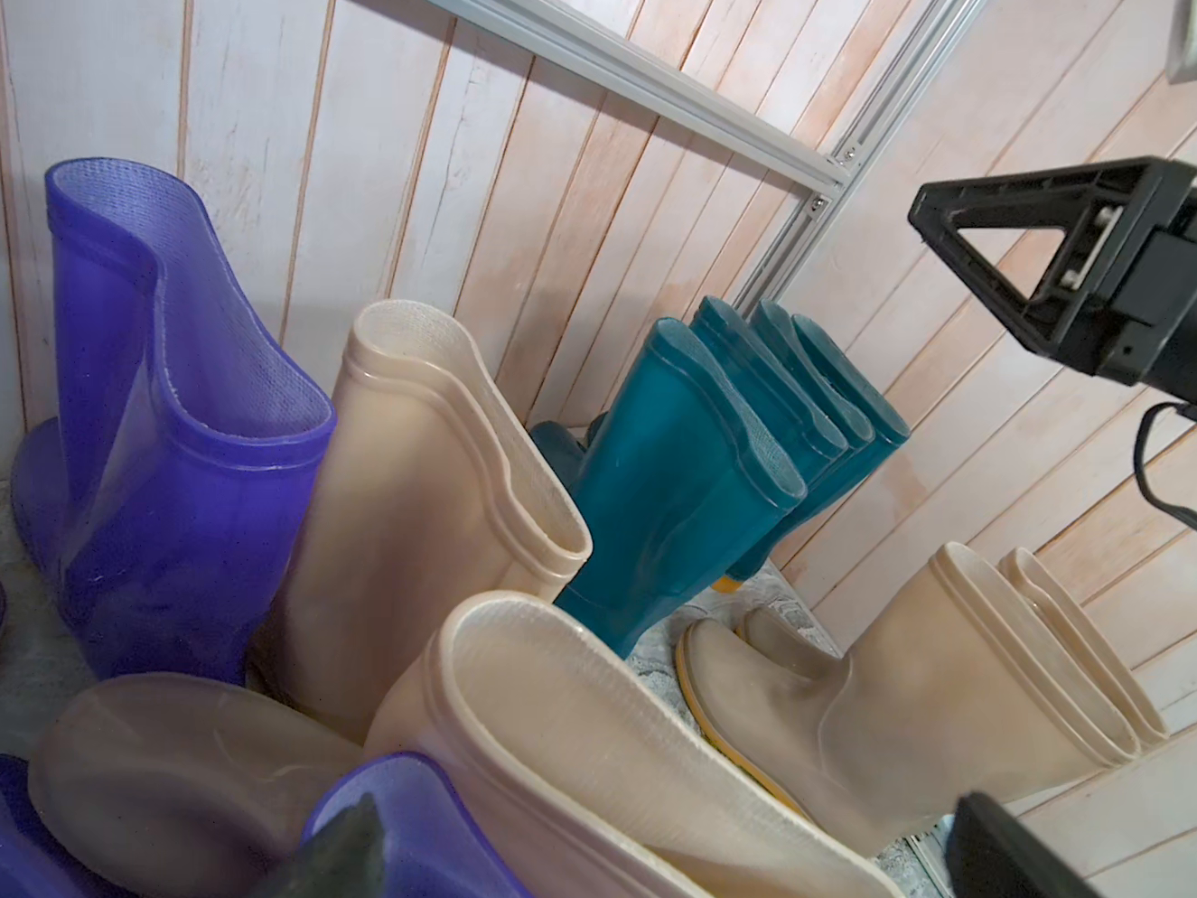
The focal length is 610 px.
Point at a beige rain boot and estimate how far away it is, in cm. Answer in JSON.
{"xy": [943, 712], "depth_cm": 43.1}
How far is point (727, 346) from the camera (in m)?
0.48
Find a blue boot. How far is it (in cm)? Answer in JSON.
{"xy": [690, 482], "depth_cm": 44.3}
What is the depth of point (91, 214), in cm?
22.6
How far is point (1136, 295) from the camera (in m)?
0.21
